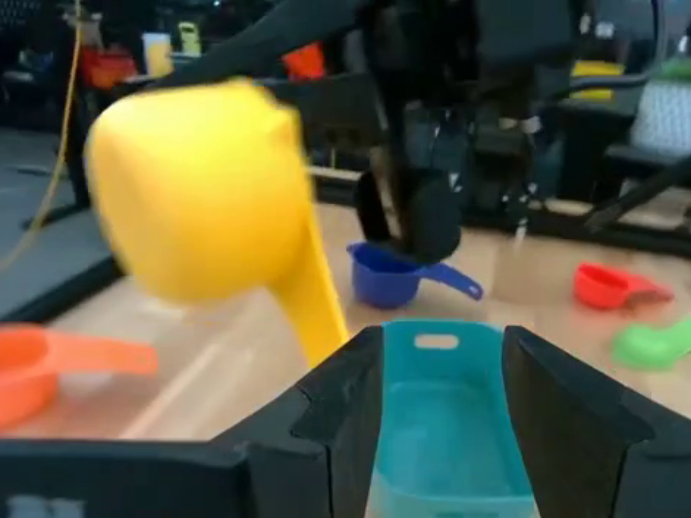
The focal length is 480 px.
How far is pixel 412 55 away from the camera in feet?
0.603

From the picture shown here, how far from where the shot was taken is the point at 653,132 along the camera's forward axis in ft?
2.898

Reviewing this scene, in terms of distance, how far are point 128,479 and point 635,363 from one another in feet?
1.542

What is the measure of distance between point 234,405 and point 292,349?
78 mm

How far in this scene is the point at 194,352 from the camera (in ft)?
1.388

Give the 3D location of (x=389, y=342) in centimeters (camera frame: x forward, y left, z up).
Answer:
(36.3, -3.4, -6.4)

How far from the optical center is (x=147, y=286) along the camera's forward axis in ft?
0.580

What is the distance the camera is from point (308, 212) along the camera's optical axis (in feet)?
0.552

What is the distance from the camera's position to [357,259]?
0.495 meters

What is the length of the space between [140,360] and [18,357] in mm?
94

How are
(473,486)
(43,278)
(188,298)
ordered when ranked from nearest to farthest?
1. (188,298)
2. (473,486)
3. (43,278)

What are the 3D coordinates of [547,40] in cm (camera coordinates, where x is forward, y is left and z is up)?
(14.4, -6.4, 6.9)

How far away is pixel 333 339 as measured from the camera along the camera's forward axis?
173mm

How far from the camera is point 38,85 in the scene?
2237 millimetres

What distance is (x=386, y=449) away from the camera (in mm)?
323

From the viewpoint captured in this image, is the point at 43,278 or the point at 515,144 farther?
the point at 43,278

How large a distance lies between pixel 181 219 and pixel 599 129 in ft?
3.240

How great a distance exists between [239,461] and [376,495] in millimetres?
245

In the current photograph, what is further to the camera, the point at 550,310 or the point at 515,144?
the point at 515,144

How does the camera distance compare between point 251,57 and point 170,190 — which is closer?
point 170,190

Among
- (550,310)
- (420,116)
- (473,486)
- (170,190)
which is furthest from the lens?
(550,310)

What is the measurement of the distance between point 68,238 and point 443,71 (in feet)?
9.404

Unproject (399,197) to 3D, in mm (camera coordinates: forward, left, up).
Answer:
(207, -24, 27)
